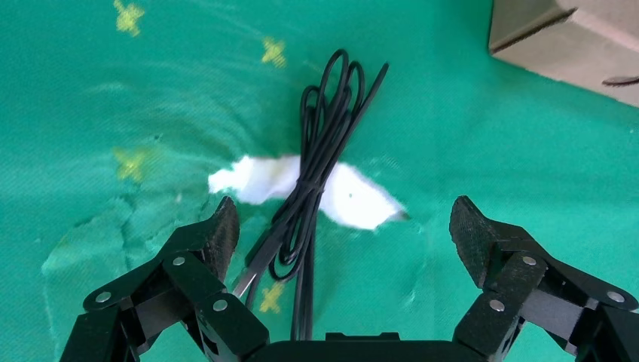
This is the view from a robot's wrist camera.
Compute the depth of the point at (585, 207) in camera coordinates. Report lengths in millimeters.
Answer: 208 millimeters
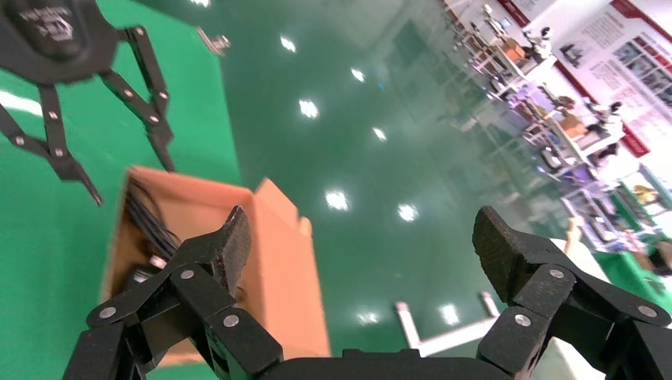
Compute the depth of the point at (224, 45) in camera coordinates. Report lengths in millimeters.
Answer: 859 millimeters
